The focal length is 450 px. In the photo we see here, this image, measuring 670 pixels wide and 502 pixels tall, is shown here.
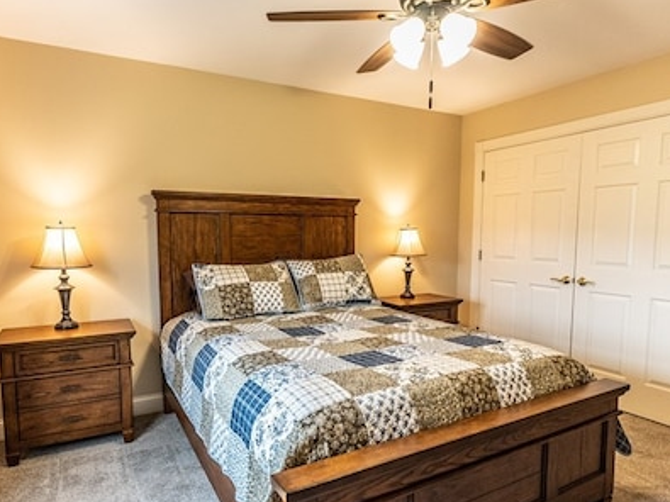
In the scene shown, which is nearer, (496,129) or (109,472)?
(109,472)

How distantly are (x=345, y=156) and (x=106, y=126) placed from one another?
1.89 meters

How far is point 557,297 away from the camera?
3.75 metres

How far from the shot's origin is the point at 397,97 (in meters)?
4.01

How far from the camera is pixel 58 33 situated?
2.67 meters

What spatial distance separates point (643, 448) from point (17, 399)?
12.0 ft

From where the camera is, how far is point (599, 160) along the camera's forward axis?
3.46 meters

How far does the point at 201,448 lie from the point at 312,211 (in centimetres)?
203

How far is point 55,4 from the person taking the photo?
2.35 m

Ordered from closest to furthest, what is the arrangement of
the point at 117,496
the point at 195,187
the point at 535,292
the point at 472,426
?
the point at 472,426 < the point at 117,496 < the point at 195,187 < the point at 535,292

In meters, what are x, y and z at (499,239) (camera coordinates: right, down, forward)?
(1.51, -0.09, 4.24)

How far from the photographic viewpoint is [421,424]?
1577 millimetres

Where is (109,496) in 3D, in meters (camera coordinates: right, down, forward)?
(-1.12, 1.22, 2.10)

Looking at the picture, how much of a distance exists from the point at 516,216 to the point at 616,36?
1.58 m

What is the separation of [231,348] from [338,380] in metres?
0.69

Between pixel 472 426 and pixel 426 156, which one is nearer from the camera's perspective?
pixel 472 426

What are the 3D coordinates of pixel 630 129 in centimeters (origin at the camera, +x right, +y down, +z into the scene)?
(205, -83, 328)

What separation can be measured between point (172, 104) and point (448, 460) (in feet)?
9.44

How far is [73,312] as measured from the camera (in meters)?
2.90

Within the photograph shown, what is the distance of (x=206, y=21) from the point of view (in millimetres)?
2563

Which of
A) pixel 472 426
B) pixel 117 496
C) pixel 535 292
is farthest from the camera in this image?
pixel 535 292

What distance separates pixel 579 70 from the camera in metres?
3.39

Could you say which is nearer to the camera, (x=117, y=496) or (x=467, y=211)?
(x=117, y=496)
